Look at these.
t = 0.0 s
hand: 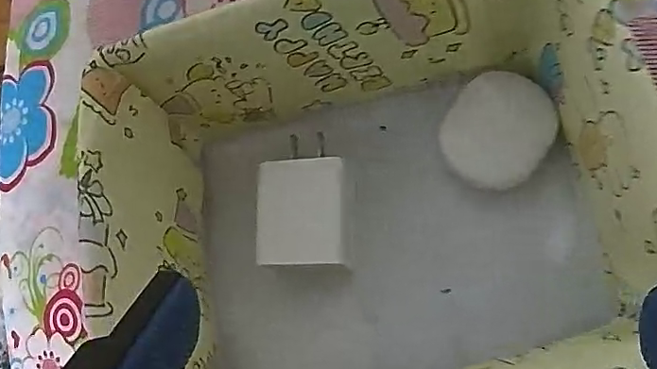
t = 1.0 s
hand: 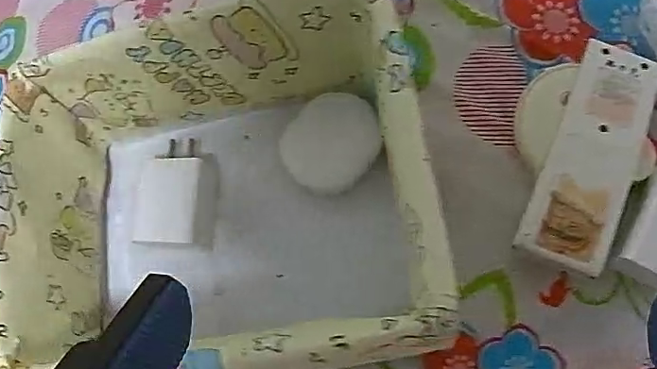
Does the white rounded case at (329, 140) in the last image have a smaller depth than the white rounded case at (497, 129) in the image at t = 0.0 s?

nope

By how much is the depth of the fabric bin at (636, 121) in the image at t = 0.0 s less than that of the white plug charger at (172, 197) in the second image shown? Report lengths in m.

0.101m

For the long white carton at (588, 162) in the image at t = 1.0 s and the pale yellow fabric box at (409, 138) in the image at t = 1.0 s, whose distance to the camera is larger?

the long white carton

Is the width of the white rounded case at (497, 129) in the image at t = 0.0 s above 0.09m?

nope

